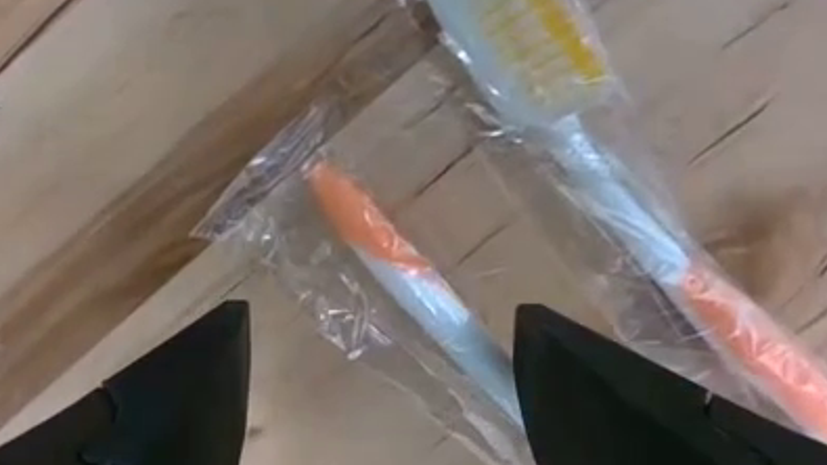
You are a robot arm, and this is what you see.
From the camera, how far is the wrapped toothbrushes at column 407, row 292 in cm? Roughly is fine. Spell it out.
twelve centimetres
